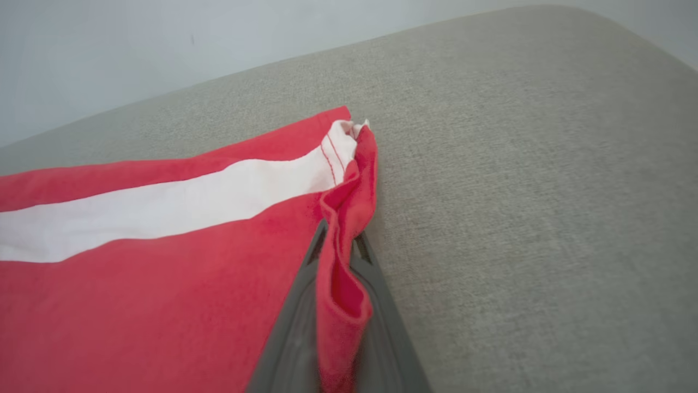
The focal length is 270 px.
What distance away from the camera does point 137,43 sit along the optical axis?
0.38 m

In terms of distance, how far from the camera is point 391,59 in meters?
0.23

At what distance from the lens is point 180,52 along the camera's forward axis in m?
0.39

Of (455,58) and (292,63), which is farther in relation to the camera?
(292,63)

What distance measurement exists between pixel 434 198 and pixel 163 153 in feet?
0.68

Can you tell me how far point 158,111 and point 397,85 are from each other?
9.13 inches

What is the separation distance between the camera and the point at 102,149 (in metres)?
0.23

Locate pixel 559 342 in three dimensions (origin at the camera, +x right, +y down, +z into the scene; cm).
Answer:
(7.9, 4.7, 9.8)

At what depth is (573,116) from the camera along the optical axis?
156mm

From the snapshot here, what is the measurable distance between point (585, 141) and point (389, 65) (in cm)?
15.0

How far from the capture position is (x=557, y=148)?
0.14 m

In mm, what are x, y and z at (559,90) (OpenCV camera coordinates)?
(137, -83, 171)

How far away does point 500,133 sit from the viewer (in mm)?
156

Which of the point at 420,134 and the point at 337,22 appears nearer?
the point at 420,134

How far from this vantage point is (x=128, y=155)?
0.705 ft

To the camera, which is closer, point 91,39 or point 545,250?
point 545,250

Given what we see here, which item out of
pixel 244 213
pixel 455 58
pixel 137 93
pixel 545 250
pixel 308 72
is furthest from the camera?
pixel 137 93

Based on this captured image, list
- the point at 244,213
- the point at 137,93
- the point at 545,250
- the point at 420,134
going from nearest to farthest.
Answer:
the point at 545,250 → the point at 244,213 → the point at 420,134 → the point at 137,93

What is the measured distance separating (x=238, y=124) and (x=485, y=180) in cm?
18.1

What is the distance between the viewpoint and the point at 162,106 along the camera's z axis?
26.5 centimetres

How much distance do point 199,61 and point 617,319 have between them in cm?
53.4

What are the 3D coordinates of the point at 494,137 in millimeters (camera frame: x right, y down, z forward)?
(84, -46, 155)

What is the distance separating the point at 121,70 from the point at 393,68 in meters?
0.45
